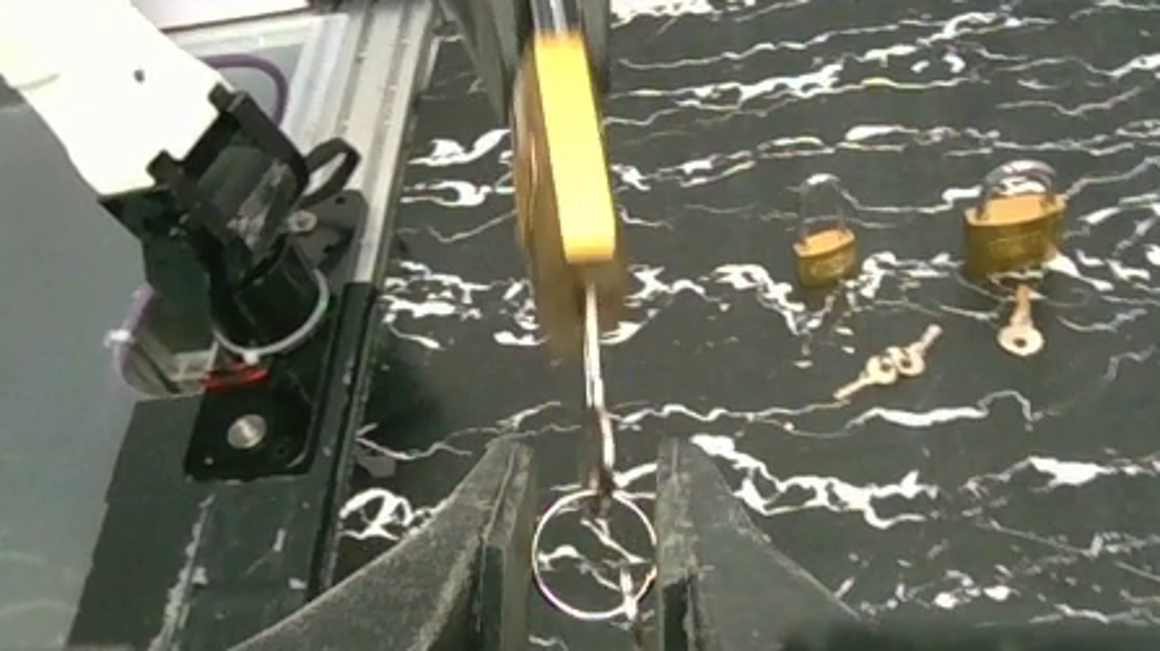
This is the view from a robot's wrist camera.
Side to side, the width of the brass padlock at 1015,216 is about 5.0 cm.
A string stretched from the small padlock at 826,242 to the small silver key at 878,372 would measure 7.3 cm.
